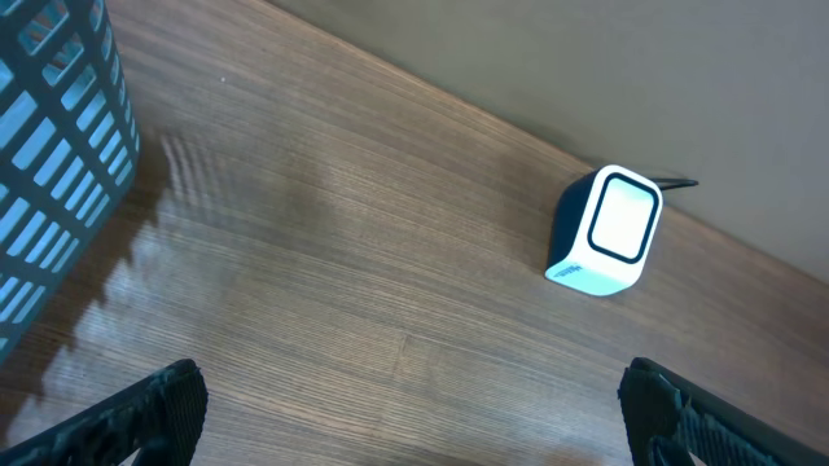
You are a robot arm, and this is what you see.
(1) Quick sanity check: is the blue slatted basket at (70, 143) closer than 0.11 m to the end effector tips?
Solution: No
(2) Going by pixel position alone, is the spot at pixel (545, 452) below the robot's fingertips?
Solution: Yes.
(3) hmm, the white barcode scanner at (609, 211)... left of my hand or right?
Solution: I'm going with right.
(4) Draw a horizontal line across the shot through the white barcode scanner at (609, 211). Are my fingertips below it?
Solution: Yes.
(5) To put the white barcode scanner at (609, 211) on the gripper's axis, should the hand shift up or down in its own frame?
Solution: Go down.
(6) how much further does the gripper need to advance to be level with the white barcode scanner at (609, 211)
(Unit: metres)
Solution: Around 0.323 m forward.
